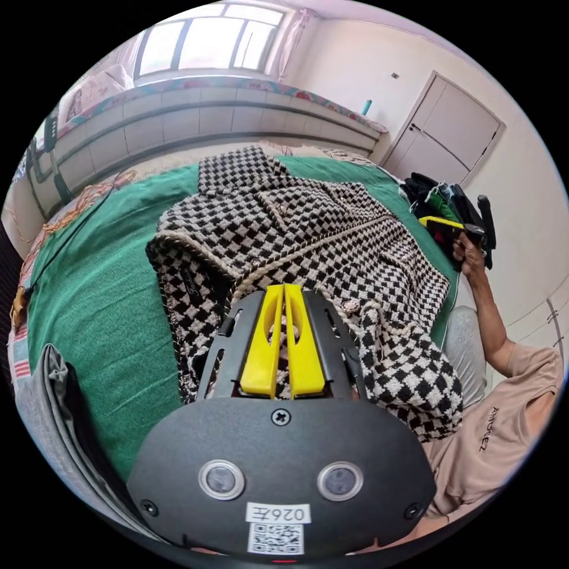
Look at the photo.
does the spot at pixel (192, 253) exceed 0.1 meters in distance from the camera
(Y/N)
Y

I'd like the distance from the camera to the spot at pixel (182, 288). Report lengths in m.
0.231 meters

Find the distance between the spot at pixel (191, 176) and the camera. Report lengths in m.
0.350 meters

